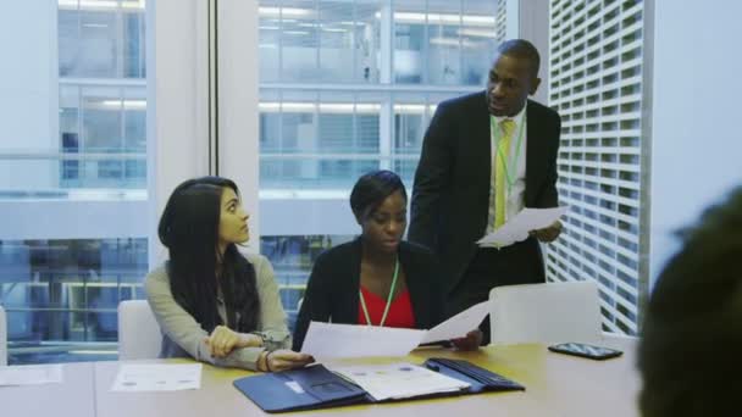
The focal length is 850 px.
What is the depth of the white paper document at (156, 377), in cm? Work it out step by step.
Edge pixels: (115, 377), (201, 377)
True size ~ 22.3 cm
Size in pixels = 201 - 115 = 86 px
Depth = focal length * true size / size in pixels = 850 * 22.3 / 86 = 220.4 cm
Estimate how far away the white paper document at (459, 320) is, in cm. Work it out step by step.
Edge pixels: (420, 344), (490, 308)
True size ~ 21.7 cm
Size in pixels = sqrt((490 - 420)**2 + (344 - 308)**2) = 79 px
Depth = focal length * true size / size in pixels = 850 * 21.7 / 79 = 233.5 cm
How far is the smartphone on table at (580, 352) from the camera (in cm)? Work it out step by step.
Edge pixels: (550, 345), (620, 356)
True size ~ 20.9 cm
Size in pixels = sqrt((620 - 550)**2 + (356 - 345)**2) = 71 px
Depth = focal length * true size / size in pixels = 850 * 20.9 / 71 = 250.2 cm
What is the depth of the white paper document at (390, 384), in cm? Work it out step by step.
Edge pixels: (327, 366), (469, 386)
True size ~ 36.0 cm
Size in pixels = sqrt((469 - 327)**2 + (386 - 366)**2) = 143 px
Depth = focal length * true size / size in pixels = 850 * 36.0 / 143 = 214.0 cm
